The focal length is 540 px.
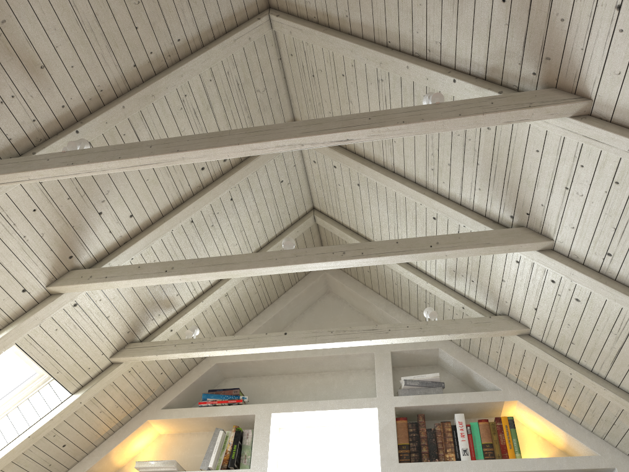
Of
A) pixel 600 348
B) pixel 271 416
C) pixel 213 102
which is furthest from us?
pixel 271 416

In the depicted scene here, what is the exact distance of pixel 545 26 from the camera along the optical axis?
5.41 feet

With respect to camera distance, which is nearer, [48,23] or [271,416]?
[48,23]

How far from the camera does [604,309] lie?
2.10 meters

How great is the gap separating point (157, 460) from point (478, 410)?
190cm

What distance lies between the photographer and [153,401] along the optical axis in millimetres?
3178

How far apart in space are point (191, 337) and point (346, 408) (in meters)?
1.00

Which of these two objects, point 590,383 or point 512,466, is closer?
point 590,383

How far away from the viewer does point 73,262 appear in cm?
241

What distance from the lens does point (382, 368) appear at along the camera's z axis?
3.09 meters

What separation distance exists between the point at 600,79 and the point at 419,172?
92 centimetres

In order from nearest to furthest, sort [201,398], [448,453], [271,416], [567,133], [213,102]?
1. [567,133]
2. [213,102]
3. [448,453]
4. [271,416]
5. [201,398]

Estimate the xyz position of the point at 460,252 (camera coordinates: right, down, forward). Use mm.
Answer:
(573, 64, 2145)

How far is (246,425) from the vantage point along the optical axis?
313cm

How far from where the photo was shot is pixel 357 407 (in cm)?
294

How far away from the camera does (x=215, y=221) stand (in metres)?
2.88

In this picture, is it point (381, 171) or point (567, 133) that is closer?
point (567, 133)

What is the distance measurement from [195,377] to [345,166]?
1.55 meters

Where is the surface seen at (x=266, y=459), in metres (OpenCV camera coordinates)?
(-0.26, 1.20, 2.81)

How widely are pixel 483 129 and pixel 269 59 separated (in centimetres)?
112

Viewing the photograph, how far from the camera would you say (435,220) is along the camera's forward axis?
256cm

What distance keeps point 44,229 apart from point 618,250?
2186 mm

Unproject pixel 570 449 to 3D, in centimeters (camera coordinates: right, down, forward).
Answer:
(134, 111, 273)
